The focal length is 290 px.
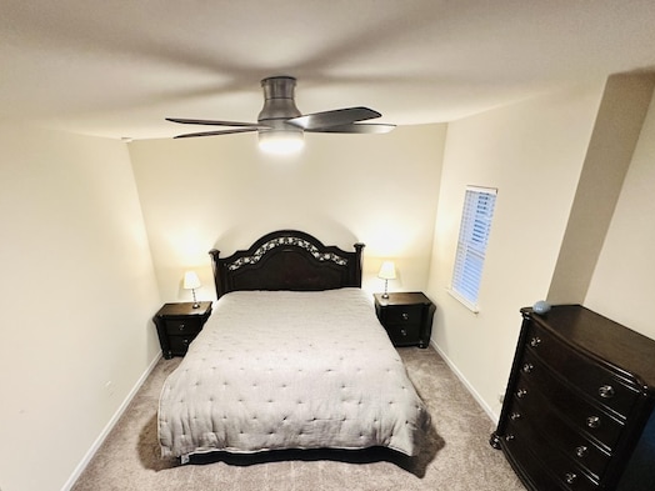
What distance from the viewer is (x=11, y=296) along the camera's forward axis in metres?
1.54

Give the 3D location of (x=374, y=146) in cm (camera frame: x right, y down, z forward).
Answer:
(49, -106, 318)

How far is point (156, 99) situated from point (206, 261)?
7.42ft

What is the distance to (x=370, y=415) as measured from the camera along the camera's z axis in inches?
78.4

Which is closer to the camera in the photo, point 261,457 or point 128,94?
point 128,94

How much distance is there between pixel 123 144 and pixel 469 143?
10.9ft

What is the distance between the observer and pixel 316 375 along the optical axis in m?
2.04

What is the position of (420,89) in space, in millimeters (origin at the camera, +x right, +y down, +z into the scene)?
(464, -789, 1516)

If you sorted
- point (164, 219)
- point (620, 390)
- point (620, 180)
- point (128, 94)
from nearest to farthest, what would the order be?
point (128, 94)
point (620, 390)
point (620, 180)
point (164, 219)

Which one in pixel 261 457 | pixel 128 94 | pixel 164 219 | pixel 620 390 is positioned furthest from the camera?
pixel 164 219

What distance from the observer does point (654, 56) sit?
4.18 ft

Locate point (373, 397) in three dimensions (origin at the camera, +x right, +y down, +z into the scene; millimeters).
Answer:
(300, 1037, 2009)

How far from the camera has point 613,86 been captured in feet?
5.24

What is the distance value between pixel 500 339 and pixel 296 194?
2313 mm

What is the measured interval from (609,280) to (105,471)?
3.56 m

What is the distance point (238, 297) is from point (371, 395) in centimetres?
172

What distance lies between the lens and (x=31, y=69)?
0.87 metres

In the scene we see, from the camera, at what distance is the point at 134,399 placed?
2635 mm

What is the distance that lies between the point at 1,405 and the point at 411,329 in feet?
11.0

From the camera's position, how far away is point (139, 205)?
9.93 feet

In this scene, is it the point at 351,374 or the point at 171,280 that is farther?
the point at 171,280

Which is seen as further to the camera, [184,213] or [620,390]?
[184,213]

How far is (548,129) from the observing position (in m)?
1.93
